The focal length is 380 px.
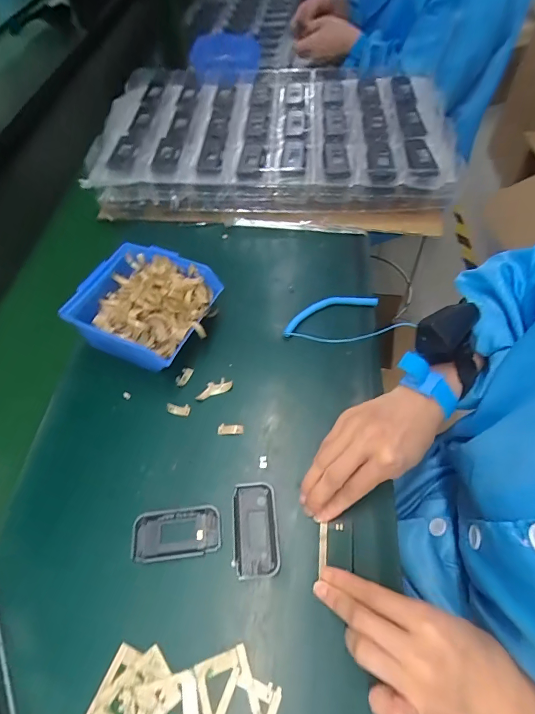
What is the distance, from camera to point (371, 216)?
21.31 inches

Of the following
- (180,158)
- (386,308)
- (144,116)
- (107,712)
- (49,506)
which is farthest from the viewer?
(386,308)

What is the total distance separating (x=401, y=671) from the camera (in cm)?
24.5

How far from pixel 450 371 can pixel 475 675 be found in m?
0.22

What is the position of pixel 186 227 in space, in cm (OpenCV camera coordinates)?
(-12.1, -19.3, 56.8)

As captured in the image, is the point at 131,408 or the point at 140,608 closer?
the point at 140,608

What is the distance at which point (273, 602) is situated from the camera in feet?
1.00

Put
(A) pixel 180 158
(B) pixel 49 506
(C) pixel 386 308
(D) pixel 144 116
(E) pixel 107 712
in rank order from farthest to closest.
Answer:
(C) pixel 386 308 > (D) pixel 144 116 > (A) pixel 180 158 > (B) pixel 49 506 > (E) pixel 107 712

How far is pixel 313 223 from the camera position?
544mm

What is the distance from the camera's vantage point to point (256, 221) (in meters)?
0.55

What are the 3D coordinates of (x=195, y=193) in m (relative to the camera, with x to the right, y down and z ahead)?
(-0.102, -0.231, 0.539)

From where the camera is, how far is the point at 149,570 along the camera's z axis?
12.71 inches

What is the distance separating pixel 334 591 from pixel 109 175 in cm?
57.4

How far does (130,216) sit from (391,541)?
53.9 centimetres

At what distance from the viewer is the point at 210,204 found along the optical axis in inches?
21.44

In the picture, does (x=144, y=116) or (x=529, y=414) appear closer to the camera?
(x=529, y=414)

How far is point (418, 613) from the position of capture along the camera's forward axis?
0.26m

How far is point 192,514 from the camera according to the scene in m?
0.34

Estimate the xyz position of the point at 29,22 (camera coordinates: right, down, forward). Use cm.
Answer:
(-70.5, -99.2, 112.6)

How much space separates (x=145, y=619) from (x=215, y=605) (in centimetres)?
5.7

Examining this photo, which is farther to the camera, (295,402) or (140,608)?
(295,402)

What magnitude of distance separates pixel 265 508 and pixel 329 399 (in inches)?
5.10

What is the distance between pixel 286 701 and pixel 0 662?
219 mm
